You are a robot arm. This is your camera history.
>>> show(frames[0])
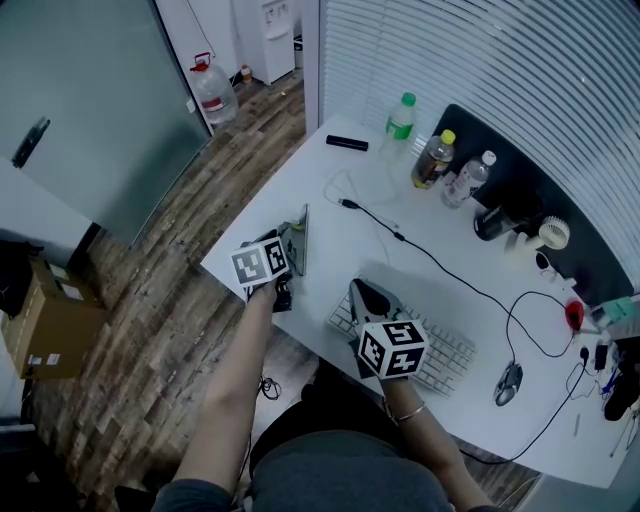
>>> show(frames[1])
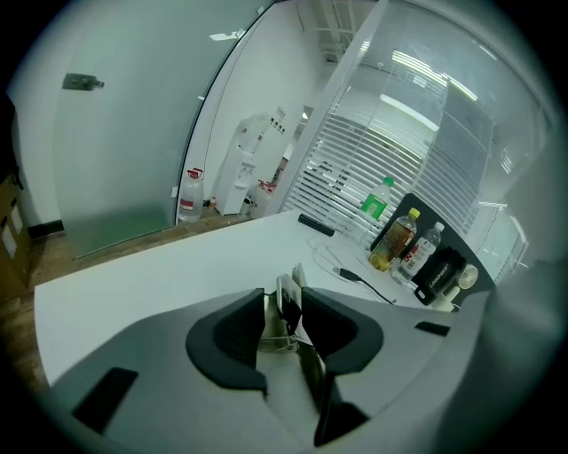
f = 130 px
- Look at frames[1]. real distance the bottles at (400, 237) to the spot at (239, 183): 1680 millimetres
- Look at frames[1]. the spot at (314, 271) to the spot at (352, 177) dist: 398 millimetres
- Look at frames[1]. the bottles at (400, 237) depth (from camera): 296 millimetres
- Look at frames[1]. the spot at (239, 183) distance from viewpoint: 1609 millimetres
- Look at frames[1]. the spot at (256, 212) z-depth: 2113 millimetres
